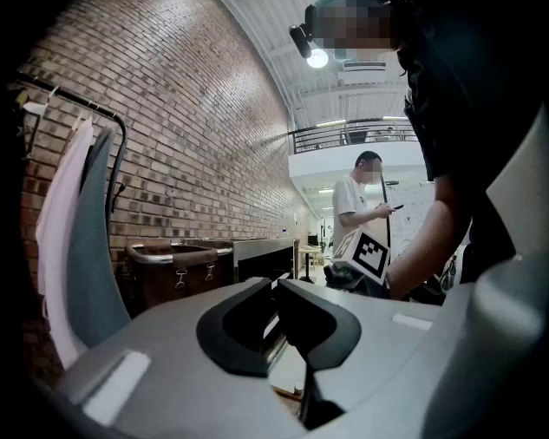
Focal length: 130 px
Query: Is the brown bin located at column 173, row 269 more than 0.57 m from where the picture was taken? Answer yes or no.
Result: no
Query: Using depth, how far is the spot at column 271, row 215 from the brown bin located at column 173, row 269? Reply in plain English.
Result: They're about 1.79 m apart.
Query: How distant is the spot at column 300, row 171 from the spot at column 337, row 263? Reply in plain English.
Result: They're about 3.17 m apart.
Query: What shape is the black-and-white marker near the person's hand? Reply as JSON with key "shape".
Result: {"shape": "square"}
Query: Estimate the distance from the camera to the spot at column 342, row 160. Reply in plain English.
Result: About 2.71 m.
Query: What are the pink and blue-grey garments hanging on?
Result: A black clothes rack
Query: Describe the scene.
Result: A wide-angle view past a black gripper shows an indoor space with a long brick wall, clothes on a rack and a brown bin. A person in dark clothes leans in close on the right, while another in a white shirt stands further back holding a small dark object. A balcony with a railing and a white ceiling are visible above.
